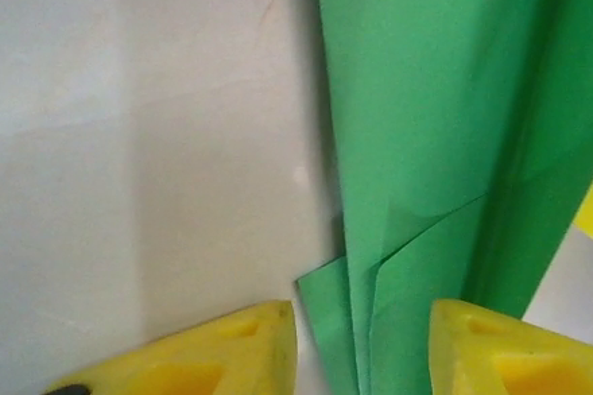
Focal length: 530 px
(1) how much left or right till im lined up with the layered paper seen at (461, 77)
I need it in centimeters. No need to be exact. Don't use digits.
Solution: Two centimetres right
(2) vertical distance from gripper axis to the layered paper seen at (461, 77) (gripper frame) in centimeters? No need to be exact. Don't use digits.
Solution: Three centimetres up
(3) How deep is the layered paper seen at (461, 77) relative to the fingertips, in the gripper's pointing direction in centimeters? No need to be exact. Don't use digits.
Solution: Three centimetres
